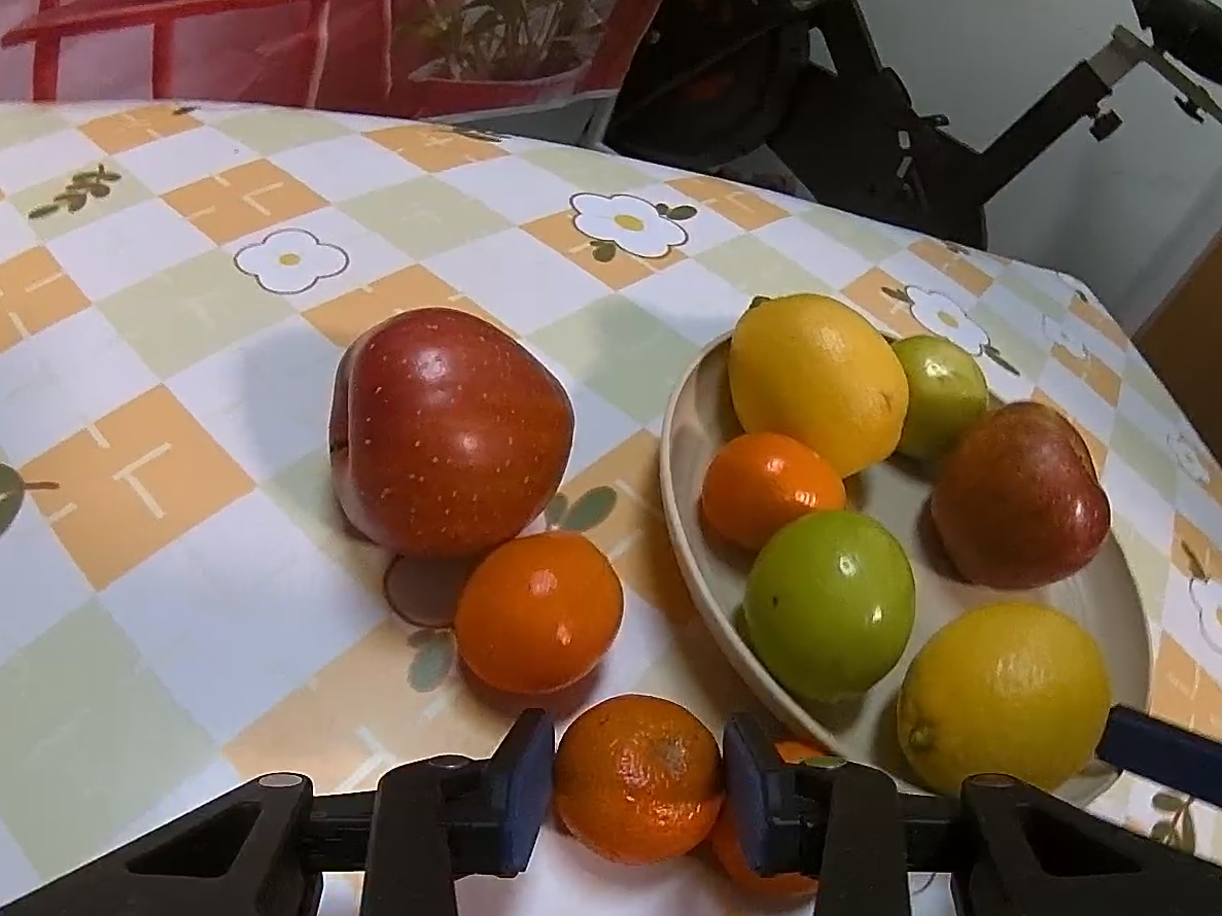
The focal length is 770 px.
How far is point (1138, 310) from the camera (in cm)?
113.1
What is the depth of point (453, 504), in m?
0.16
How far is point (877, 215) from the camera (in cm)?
112.3
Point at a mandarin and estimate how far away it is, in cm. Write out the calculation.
Pixel: (539, 611)
Edges: (472, 681), (602, 551)
Apparent span = √((602 - 472)² + (681 - 551)²) = 184 px
Physical span ≈ 4.3 cm
Distance from the camera = focal length × physical span / apparent span = 770 × 4.3 / 184 = 18.0 cm
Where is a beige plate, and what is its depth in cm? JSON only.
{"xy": [1128, 602], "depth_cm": 25.0}
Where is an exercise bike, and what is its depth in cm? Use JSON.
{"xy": [857, 100], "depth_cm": 102.1}
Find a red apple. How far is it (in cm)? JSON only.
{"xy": [448, 433], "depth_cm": 15.8}
